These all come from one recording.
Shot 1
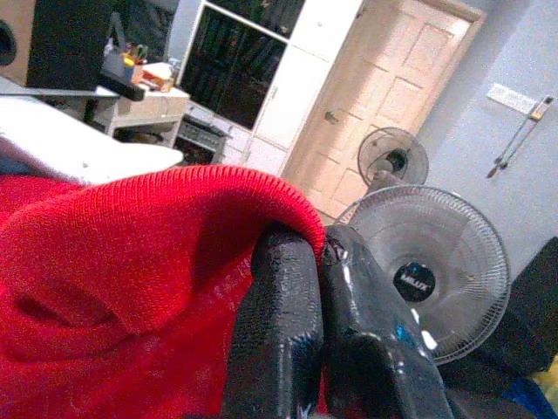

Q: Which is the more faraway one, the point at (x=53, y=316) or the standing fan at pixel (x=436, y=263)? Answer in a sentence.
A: Between the standing fan at pixel (x=436, y=263) and the point at (x=53, y=316), the one that lies farther from the camera is the standing fan at pixel (x=436, y=263).
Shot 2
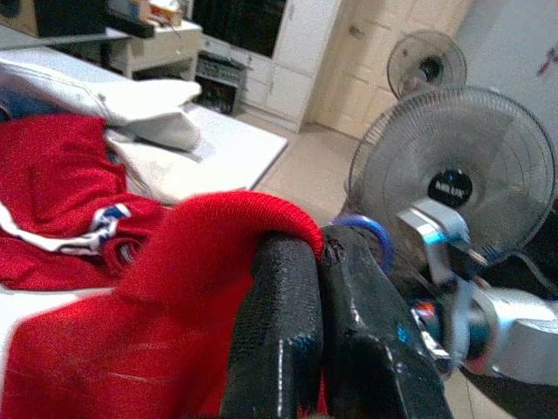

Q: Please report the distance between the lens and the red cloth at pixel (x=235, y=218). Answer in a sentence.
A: The camera's distance to the red cloth at pixel (x=235, y=218) comes out to 8.3 cm.
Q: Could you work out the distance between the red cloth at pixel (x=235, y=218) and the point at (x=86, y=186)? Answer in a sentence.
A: The direct distance between the red cloth at pixel (x=235, y=218) and the point at (x=86, y=186) works out to 41.5 cm.
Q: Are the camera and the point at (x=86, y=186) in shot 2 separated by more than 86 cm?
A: No.
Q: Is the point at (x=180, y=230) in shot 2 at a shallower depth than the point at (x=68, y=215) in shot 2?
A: Yes.
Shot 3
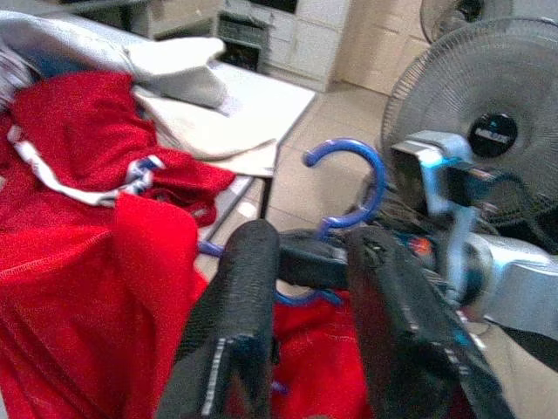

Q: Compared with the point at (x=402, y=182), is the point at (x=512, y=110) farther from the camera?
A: Yes.
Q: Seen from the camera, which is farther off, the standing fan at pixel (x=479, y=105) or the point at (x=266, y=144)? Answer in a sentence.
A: Between the point at (x=266, y=144) and the standing fan at pixel (x=479, y=105), the one that lies farther from the camera is the standing fan at pixel (x=479, y=105).
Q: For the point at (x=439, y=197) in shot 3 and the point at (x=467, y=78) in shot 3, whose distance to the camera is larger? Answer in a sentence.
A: For the point at (x=439, y=197) in shot 3 versus the point at (x=467, y=78) in shot 3, the deeper object is the point at (x=467, y=78) in shot 3.
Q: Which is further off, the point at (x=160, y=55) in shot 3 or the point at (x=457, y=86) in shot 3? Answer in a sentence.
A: For the point at (x=160, y=55) in shot 3 versus the point at (x=457, y=86) in shot 3, the deeper object is the point at (x=457, y=86) in shot 3.
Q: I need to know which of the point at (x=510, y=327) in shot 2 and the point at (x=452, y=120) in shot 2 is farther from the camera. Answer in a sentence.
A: In terms of distance to the camera, between the point at (x=510, y=327) in shot 2 and the point at (x=452, y=120) in shot 2 the larger belongs to the point at (x=452, y=120) in shot 2.
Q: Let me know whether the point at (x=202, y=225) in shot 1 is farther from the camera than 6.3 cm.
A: Yes.
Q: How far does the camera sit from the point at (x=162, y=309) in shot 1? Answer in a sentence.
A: The image puts the point at (x=162, y=309) in shot 1 at a depth of 9.7 cm.
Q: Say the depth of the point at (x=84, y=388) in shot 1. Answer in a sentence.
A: The range from the camera to the point at (x=84, y=388) in shot 1 is 10.4 cm.
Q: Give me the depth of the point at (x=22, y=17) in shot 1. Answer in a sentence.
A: The point at (x=22, y=17) in shot 1 lies at roughly 84.6 cm from the camera.
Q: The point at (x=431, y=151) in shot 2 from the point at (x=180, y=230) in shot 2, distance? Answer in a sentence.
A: The direct distance between the point at (x=431, y=151) in shot 2 and the point at (x=180, y=230) in shot 2 works out to 74.8 cm.
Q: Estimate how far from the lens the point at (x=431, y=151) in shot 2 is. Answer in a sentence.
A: The point at (x=431, y=151) in shot 2 appears at a camera distance of 74.2 cm.
